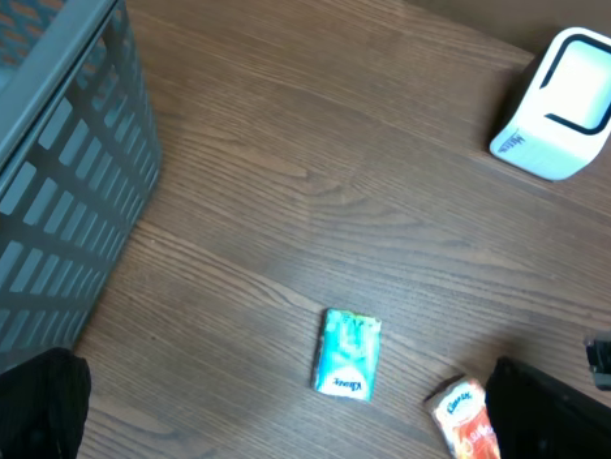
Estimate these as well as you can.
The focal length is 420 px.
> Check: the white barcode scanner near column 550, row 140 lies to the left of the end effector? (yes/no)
No
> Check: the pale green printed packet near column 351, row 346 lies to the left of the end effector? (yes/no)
No
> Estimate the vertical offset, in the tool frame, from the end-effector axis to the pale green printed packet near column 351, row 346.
It's 19.6 centimetres down.
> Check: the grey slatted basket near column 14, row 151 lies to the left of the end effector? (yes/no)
Yes
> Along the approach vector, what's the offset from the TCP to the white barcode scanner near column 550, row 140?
Approx. 33.7 centimetres.
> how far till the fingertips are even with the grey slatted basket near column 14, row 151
The grey slatted basket near column 14, row 151 is 8.7 centimetres ahead.
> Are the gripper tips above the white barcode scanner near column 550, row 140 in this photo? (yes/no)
No.
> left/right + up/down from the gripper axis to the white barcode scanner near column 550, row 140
Shift 26.1 centimetres right and 3.3 centimetres down.
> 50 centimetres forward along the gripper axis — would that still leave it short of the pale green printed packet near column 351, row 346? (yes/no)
No
